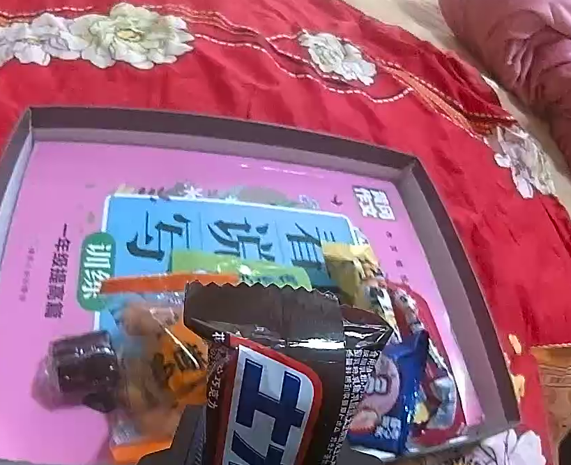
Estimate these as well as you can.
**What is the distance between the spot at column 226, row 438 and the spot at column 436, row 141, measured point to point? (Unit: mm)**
404

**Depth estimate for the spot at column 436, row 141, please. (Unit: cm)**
41.8

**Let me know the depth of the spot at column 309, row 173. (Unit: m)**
0.326

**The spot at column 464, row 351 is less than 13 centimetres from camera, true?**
No.

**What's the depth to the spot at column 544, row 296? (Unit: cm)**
34.6

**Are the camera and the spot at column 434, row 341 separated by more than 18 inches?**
No.

